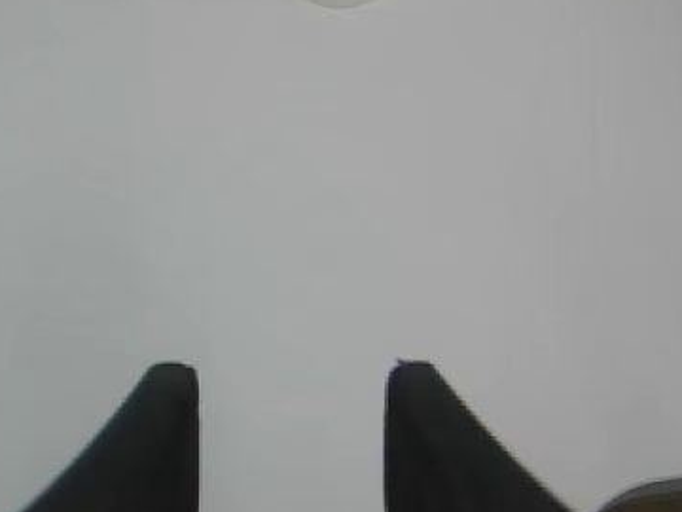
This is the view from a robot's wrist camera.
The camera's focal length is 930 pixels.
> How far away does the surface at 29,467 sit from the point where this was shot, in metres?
0.346 m
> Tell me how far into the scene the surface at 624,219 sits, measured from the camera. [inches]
16.5 in
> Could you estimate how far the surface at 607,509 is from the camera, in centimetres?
34.5 cm
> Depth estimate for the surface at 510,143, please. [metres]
0.441 m
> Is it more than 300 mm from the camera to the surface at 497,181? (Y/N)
Y
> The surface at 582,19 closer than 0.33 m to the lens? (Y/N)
N
